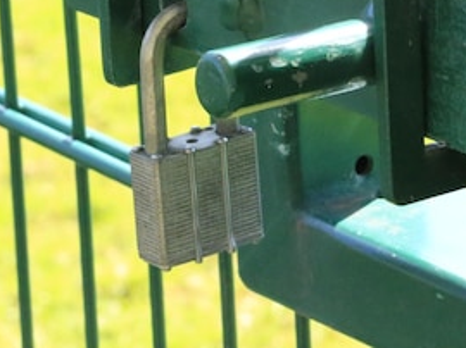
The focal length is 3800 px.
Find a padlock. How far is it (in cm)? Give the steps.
Position in the image: (188, 171)
Edges: (157, 16), (206, 254)
Apparent size = √((206 − 157)² + (254 − 16)²) = 243 px
True size ≈ 7.4 cm
Depth = focal length × true size ÷ apparent size = 3800 × 7.4 ÷ 243 = 115.7 cm
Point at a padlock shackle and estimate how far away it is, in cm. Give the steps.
Position in the image: (156, 74)
Edges: (149, 152), (164, 7)
Apparent size = √((164 − 149)² + (152 − 7)²) = 146 px
True size ≈ 4.4 cm
Depth = focal length × true size ÷ apparent size = 3800 × 4.4 ÷ 146 = 114.5 cm
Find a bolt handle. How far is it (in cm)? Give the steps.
Position in the image: (285, 69)
Edges: (197, 90), (371, 49)
Apparent size = √((371 − 197)² + (90 − 49)²) = 179 px
True size ≈ 5.0 cm
Depth = focal length × true size ÷ apparent size = 3800 × 5.0 ÷ 179 = 106.1 cm
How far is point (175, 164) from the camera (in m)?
1.15
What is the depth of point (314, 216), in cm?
122.2
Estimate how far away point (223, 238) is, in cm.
115.7
